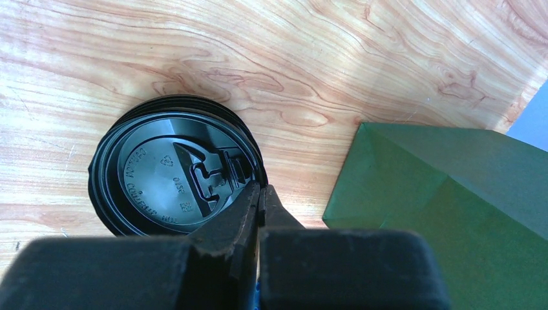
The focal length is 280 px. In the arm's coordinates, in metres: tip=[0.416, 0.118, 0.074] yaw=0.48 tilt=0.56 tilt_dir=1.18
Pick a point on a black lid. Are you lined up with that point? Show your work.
Black lid: pixel (178, 159)
Where the gripper would land: (251, 174)
Gap right in the picture: about -0.037 m
Gap up in the picture: about 0.010 m
Picture right, in the arm's axes = (cos(yaw), sin(yaw)) = (cos(0.48), sin(0.48)) = (0.887, 0.462)
Picture up, in the arm's axes = (-sin(yaw), cos(yaw)) = (-0.462, 0.887)
Move = gap right * picture right + gap up * picture up = -0.037 * (0.887, 0.462) + 0.010 * (-0.462, 0.887) = (-0.037, -0.008) m
Goal = tip + move = (0.416, 0.118) + (-0.037, -0.008) = (0.379, 0.110) m
Distance to move = sqrt((-0.037)^2 + (-0.008)^2) = 0.038 m
Lined up (within 0.02 m)? 0.038 >= 0.02, so no
